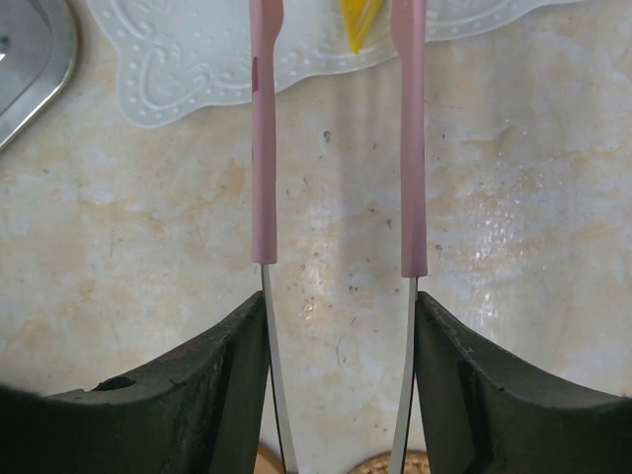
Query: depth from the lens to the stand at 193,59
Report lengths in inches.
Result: 9.0 in.
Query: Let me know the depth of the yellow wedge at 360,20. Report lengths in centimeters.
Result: 19.3 cm.
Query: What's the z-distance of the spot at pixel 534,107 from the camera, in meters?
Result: 0.206 m.
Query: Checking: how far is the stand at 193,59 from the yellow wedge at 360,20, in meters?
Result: 0.092 m.
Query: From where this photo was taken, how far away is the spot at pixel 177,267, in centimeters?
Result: 25.3 cm.
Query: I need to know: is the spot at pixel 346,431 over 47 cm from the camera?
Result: No.
